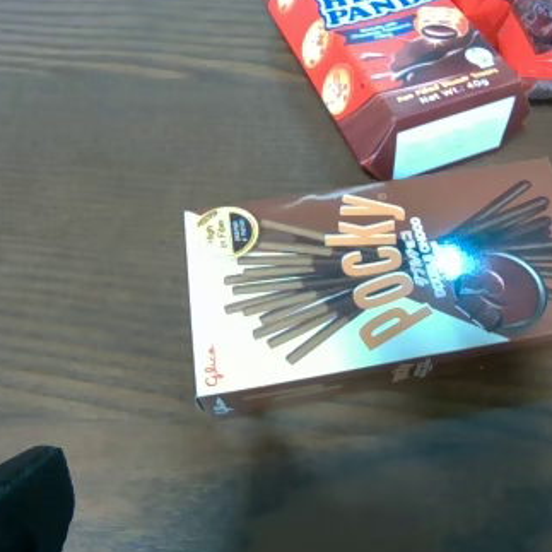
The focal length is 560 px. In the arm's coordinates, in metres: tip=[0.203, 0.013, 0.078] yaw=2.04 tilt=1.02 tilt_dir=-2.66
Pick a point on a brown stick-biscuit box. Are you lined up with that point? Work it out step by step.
Brown stick-biscuit box: at (375, 281)
Spot straight below the gripper: (321, 548)
Gap right in the image ≈ 0.018 m
Gap up in the image ≈ 0.083 m
Image right, in the arm's axes = (cos(yaw), sin(yaw)) = (cos(2.04), sin(2.04)) = (-0.452, 0.892)
Image up, in the arm's axes = (-sin(yaw), cos(yaw)) = (-0.892, -0.452)
Move = gap right × image right + gap up × image up = 0.018 × (-0.452, 0.892) + 0.083 × (-0.892, -0.452) = (-0.082, -0.021) m
New position = tip + move = (0.203, 0.013) + (-0.082, -0.021) = (0.121, -0.008) m
Distance to move = √((-0.082)² + (-0.021)²) = 0.085 m
Lined up (within 0.02 m)? 0.085 ≥ 0.02, so no
